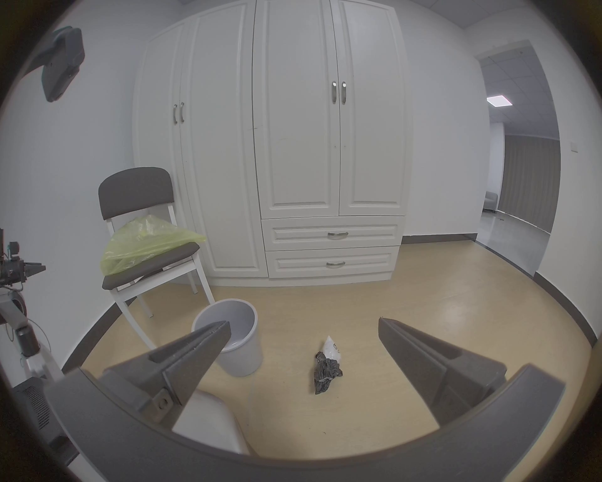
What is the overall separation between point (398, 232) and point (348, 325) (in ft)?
1.905

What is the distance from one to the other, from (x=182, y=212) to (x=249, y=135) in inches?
22.00

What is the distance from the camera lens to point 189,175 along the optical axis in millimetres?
708

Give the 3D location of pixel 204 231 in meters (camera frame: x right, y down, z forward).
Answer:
(-0.549, -0.060, 0.838)

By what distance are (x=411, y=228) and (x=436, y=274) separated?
587 millimetres

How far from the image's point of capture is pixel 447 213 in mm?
1369

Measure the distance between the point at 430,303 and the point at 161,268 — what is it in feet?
4.331

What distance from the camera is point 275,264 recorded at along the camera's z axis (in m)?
0.928

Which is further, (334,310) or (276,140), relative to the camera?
(334,310)

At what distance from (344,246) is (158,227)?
0.912m

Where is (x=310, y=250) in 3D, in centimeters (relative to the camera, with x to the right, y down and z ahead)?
(5.4, 5.0, 89.5)

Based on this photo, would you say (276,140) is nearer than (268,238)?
Yes

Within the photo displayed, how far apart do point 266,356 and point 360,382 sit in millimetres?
382

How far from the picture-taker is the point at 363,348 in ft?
1.944

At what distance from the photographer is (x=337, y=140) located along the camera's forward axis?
26.27 inches

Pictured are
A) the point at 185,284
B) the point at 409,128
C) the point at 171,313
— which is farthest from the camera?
the point at 185,284

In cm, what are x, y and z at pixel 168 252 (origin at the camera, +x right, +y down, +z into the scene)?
(-48.2, 4.0, 48.6)

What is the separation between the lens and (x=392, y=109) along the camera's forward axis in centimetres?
59.2

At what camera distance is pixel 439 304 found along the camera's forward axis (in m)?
0.743

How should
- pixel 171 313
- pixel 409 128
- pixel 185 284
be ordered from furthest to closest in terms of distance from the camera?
1. pixel 185 284
2. pixel 171 313
3. pixel 409 128

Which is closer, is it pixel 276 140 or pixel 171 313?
pixel 276 140

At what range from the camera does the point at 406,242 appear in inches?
58.86

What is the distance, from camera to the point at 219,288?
99.1 cm
